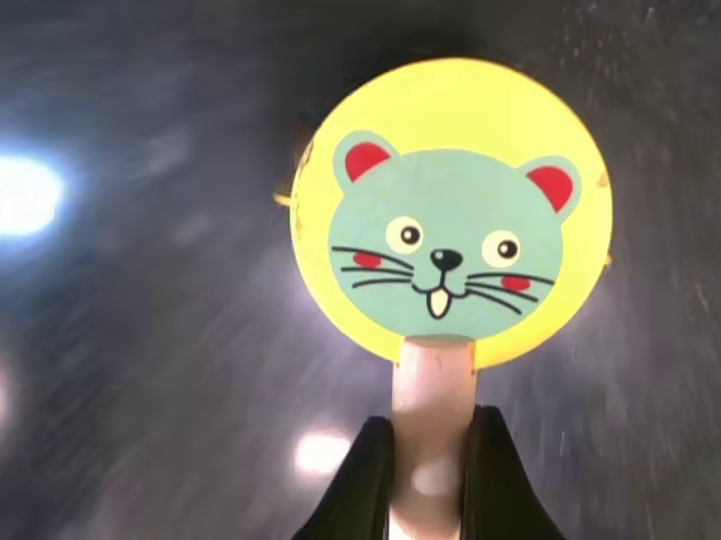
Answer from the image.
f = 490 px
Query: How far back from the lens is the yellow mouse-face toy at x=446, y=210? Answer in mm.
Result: It's roughly 80 mm from the lens.
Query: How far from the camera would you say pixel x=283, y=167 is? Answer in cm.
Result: Maybe 14 cm.
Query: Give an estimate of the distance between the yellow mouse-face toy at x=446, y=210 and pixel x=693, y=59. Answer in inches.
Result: Around 4 in.
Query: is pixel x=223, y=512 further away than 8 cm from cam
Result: Yes.
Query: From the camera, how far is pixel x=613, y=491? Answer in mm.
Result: I'd estimate 175 mm.
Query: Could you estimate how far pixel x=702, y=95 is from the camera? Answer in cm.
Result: It's 12 cm away.
